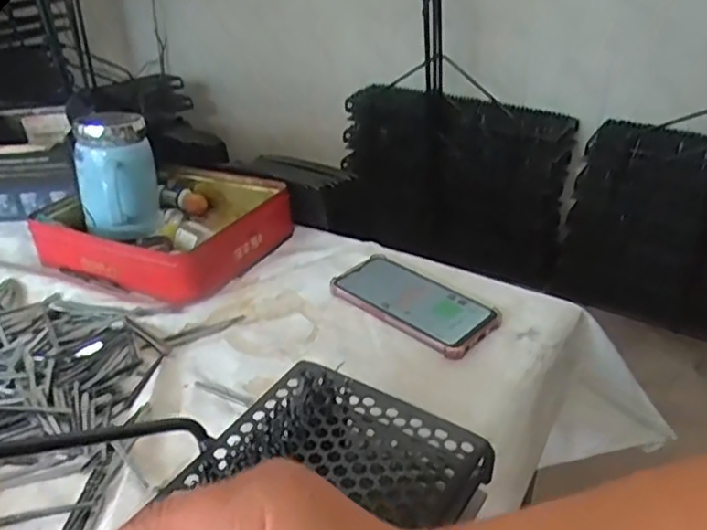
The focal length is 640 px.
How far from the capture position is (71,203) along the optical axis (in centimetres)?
77.9

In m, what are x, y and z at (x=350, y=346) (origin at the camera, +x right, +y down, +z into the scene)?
(-0.002, 0.076, 0.594)

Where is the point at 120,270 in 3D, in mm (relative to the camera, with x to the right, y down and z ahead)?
(-242, 5, 673)

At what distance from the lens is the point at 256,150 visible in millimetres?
2080

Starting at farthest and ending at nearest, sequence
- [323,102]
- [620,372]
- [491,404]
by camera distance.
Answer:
[323,102]
[620,372]
[491,404]

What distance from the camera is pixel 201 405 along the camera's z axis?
1.716ft

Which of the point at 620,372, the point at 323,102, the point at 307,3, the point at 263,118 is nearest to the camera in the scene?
the point at 620,372

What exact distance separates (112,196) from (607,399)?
1.900 feet

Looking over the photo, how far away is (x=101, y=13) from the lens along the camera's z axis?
206.9 centimetres

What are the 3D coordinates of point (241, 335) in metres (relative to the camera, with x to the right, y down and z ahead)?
(-0.105, 0.066, 0.600)

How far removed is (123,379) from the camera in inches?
21.51

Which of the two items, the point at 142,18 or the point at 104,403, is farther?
the point at 142,18

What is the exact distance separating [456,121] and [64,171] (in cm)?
92.3

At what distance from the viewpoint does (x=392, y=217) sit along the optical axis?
1817mm

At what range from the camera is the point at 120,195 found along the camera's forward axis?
0.725 metres

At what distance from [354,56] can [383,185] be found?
34.9 centimetres

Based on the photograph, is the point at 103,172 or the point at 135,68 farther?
the point at 135,68

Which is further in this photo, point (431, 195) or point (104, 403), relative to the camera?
point (431, 195)

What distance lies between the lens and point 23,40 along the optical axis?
1.711 metres

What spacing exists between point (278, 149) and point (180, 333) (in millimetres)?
1496

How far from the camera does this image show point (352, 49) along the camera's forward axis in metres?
1.612

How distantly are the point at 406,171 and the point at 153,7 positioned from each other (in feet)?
3.180

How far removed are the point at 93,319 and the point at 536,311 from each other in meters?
0.437
